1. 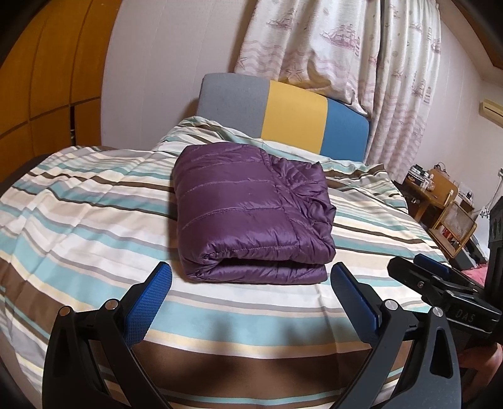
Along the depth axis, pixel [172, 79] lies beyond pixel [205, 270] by 84.6 cm.
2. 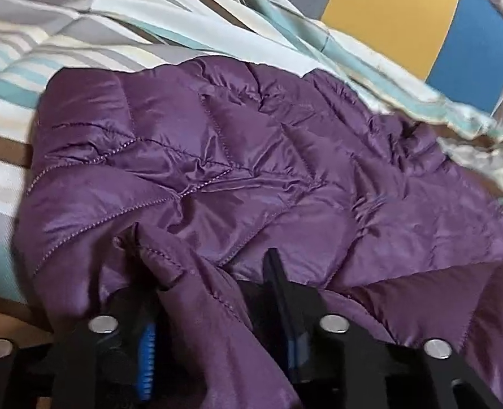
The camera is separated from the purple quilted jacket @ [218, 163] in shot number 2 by 19.4 cm.
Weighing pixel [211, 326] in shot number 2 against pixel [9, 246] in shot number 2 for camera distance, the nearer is pixel [211, 326] in shot number 2.
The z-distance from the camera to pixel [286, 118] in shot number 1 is 100.7 cm.
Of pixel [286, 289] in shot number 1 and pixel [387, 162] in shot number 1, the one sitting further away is pixel [387, 162] in shot number 1.
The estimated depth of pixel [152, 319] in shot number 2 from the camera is 8.9 cm.
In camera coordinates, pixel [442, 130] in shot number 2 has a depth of 84.4 cm.
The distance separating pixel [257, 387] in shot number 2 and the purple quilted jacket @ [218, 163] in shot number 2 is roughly 13.7 cm.
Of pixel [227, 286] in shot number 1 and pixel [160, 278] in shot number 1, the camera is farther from pixel [227, 286] in shot number 1.
